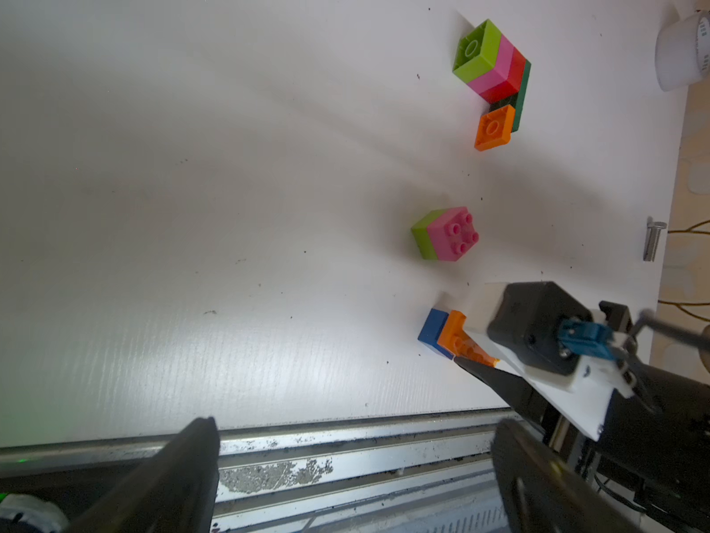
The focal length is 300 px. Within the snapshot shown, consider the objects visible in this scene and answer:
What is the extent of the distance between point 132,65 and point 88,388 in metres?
0.17

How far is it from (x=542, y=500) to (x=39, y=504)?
0.21 metres

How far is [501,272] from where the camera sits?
326mm

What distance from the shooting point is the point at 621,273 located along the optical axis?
1.562 ft

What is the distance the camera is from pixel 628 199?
470 mm

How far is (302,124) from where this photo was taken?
20.9 centimetres

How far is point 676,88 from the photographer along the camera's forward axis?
0.50 meters

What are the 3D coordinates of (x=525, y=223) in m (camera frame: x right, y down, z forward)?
(0.198, -0.047, 0.343)

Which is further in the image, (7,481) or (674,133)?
(674,133)

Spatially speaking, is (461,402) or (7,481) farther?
(461,402)

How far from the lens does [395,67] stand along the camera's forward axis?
24.3 centimetres

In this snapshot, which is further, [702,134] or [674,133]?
[702,134]

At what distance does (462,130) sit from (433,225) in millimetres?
107

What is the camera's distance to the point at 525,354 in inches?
5.60

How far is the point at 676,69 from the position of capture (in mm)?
478

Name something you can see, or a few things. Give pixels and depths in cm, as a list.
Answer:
- metal rail [345,466]: 24.1 cm

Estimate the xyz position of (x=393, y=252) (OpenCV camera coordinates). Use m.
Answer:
(0.033, -0.012, 0.254)

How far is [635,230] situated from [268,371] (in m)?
0.61
